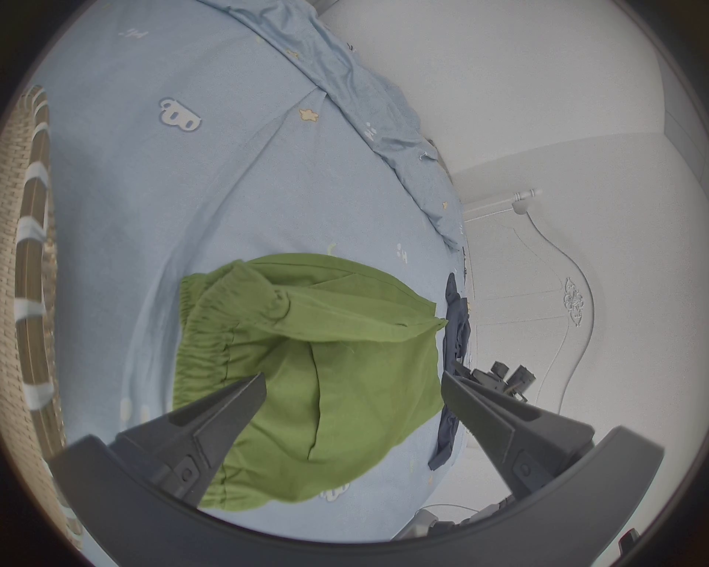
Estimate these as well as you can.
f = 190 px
How much distance separates the camera from pixel (506,251)? -> 0.89 m
Is the gap between the camera and pixel (243,122) smaller than 0.09 m? -> No
Distance between pixel (194,284) and pixel (319,202) please -> 0.17 m
Pixel (286,126): more than 0.4 m from the lens or not? -> No
